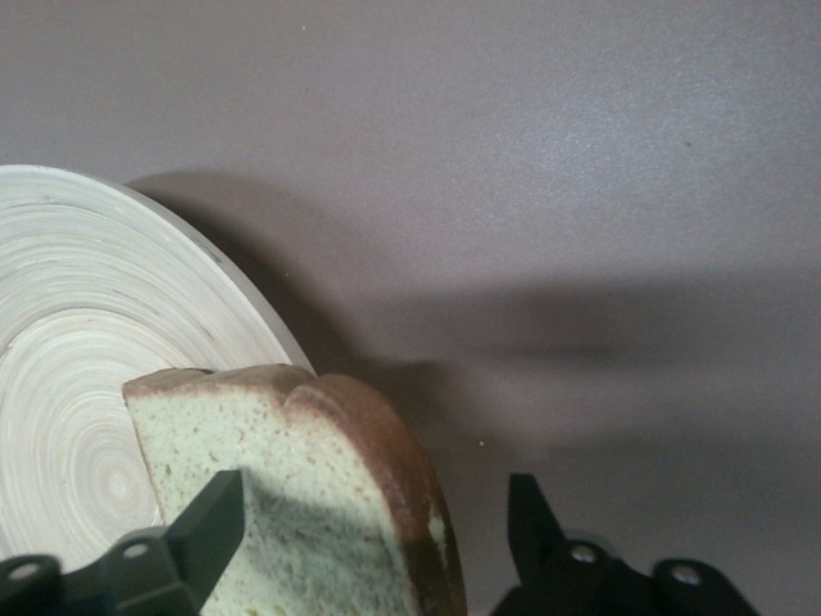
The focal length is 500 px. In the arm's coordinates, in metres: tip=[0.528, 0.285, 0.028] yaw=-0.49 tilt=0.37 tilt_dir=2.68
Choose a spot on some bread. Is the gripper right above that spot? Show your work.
Bread: at (349, 535)
Where the gripper would land: (381, 490)
Error right in the picture: about 0.006 m (measured in the arm's xy plane; from this camera angle, the point appears left of the landing spot)
Error up in the picture: about 0.004 m
Picture right, in the arm's axes = (cos(yaw), sin(yaw)) = (cos(-0.49), sin(-0.49)) = (0.882, -0.471)
Picture up, in the arm's axes = (-sin(yaw), cos(yaw)) = (0.471, 0.882)
Move = error right * picture right + error up * picture up = 0.006 * (0.882, -0.471) + 0.004 * (0.471, 0.882) = (0.007, 0.001) m
New position = tip + move = (0.528, 0.285) + (0.007, 0.001) = (0.535, 0.286) m
Length of the move = sqrt(0.007^2 + 0.001^2) = 0.007 m
Lined up (within 0.02 m)? 0.007 < 0.02, so yes
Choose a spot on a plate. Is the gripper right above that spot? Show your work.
Plate: at (118, 294)
Where the gripper would land: (381, 490)
Error right in the picture: about -0.129 m
Error up in the picture: about 0.061 m
Picture right, in the arm's axes = (cos(yaw), sin(yaw)) = (cos(-0.49), sin(-0.49)) = (0.882, -0.471)
Picture up, in the arm's axes = (-sin(yaw), cos(yaw)) = (0.471, 0.882)
Move = error right * picture right + error up * picture up = -0.129 * (0.882, -0.471) + 0.061 * (0.471, 0.882) = (-0.085, 0.115) m
New position = tip + move = (0.528, 0.285) + (-0.085, 0.115) = (0.443, 0.400) m
Length of the move = sqrt((-0.085)^2 + 0.115^2) = 0.143 m
Lined up (within 0.02 m)? 0.143 >= 0.02, so no
